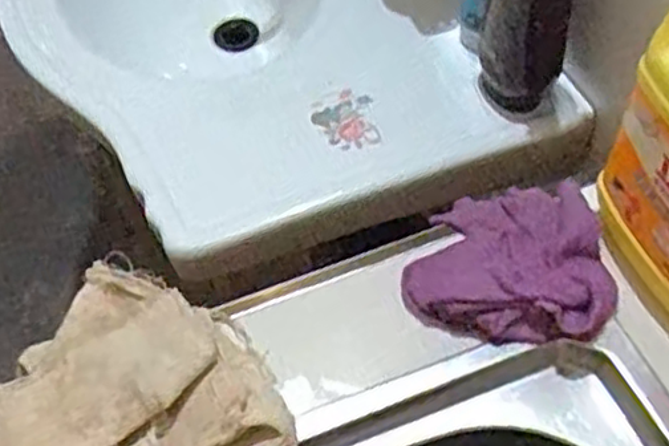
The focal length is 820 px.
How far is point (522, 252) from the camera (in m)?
0.573
